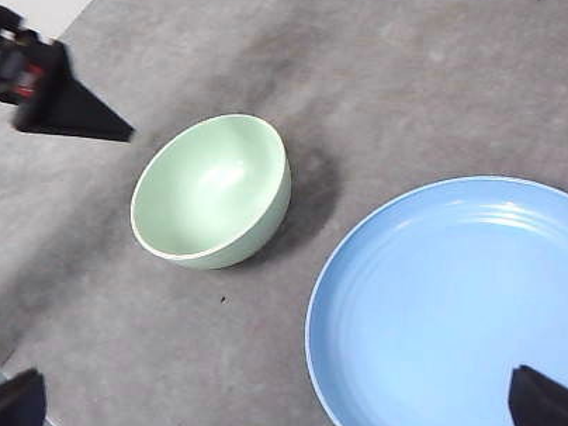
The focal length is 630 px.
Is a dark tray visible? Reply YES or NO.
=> NO
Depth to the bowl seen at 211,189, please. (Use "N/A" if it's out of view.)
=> 21.7 in.
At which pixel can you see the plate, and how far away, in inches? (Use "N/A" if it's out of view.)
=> 480,324, 15.3 in
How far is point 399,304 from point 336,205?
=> 4.1 in or so.
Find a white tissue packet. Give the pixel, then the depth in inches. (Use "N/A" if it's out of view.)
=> N/A
